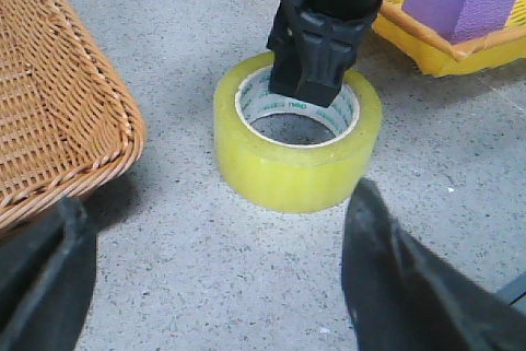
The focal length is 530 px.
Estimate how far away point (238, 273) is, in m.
0.32
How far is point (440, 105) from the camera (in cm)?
42.2
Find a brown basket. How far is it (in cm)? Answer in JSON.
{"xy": [9, 116], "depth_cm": 38.6}
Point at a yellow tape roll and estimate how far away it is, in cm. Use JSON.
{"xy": [287, 178], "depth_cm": 32.6}
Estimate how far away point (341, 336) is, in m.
0.29
